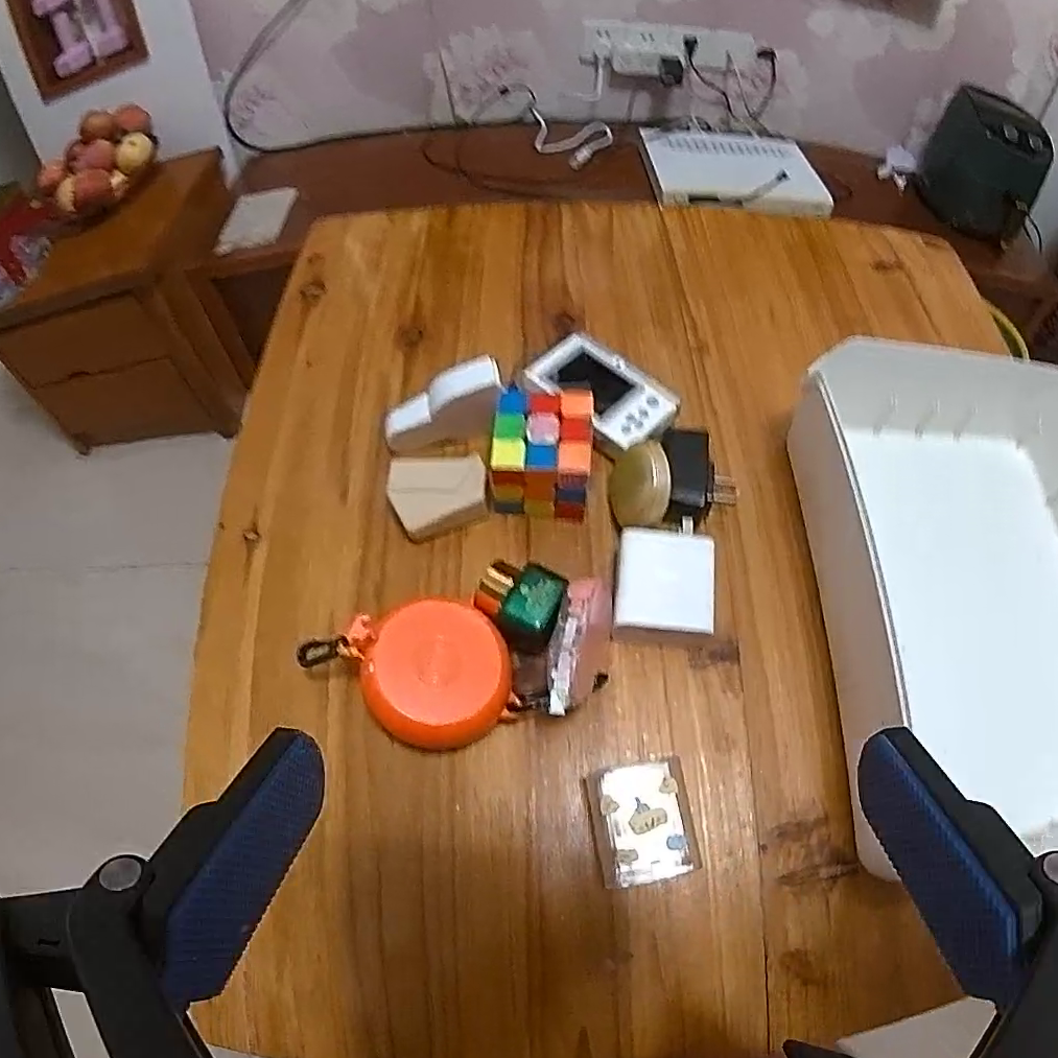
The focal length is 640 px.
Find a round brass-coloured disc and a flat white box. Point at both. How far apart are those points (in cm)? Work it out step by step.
Round brass-coloured disc: pixel (640, 484), depth ~ 35.2 cm
Flat white box: pixel (665, 588), depth ~ 33.8 cm
Difference in the image plane ~ 5.8 cm
Depth difference = 35.2 - 33.8 = 1.4 cm
Total distance = sqrt(difference in the image plane**2 + depth difference**2) = sqrt(5.8**2 + 1.4**2) = 6.0 cm
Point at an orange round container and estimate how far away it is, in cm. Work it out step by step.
Position in the image: (437, 673)
Edge pixels: (436, 597), (436, 752)
Size in the image = 752 - 597 = 155 px
True size ~ 7.7 cm
Depth = focal length * true size / size in the image = 640 * 7.7 / 155 = 31.8 cm
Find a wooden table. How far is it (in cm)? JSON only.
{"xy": [478, 896], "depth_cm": 29.1}
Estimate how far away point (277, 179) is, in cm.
101.9
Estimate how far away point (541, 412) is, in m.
0.354
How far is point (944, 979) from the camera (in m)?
0.270
